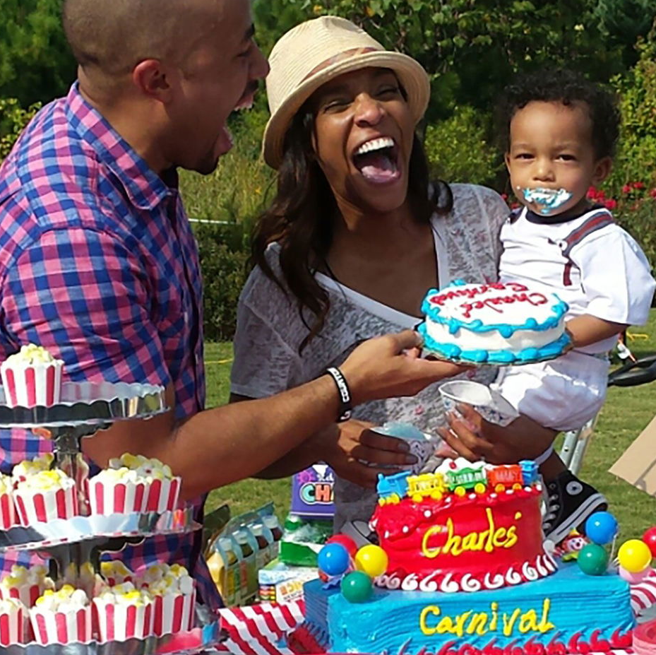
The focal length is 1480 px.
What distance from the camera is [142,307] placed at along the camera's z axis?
2.57 meters

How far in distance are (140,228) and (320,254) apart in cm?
103

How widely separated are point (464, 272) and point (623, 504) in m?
5.43

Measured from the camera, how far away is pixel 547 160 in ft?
12.3

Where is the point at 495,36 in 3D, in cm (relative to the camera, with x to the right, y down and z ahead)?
(222, -386, 1961)

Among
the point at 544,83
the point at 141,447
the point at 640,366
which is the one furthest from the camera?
the point at 640,366

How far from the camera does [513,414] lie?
3489mm

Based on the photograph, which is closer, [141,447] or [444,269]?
[141,447]

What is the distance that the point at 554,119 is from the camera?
3.75m

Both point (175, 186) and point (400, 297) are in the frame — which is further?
point (400, 297)

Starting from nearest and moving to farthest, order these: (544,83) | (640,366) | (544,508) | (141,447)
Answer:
(141,447), (544,508), (544,83), (640,366)

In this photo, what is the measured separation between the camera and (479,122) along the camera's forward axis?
19675 millimetres

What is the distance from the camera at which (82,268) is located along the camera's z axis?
248cm

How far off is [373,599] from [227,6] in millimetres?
1134

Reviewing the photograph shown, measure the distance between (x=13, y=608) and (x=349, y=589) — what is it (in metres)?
0.67

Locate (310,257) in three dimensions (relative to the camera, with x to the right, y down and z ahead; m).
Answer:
(-0.04, -0.17, 3.62)

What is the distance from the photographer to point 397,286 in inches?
143

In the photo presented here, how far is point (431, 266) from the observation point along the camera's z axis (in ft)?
12.0

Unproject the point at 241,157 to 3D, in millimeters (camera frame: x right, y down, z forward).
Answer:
(-999, -1958, 16981)

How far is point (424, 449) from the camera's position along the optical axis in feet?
11.2

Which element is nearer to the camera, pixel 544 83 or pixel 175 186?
pixel 175 186

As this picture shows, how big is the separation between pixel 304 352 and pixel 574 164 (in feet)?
2.76

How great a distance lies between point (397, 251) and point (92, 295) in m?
1.32
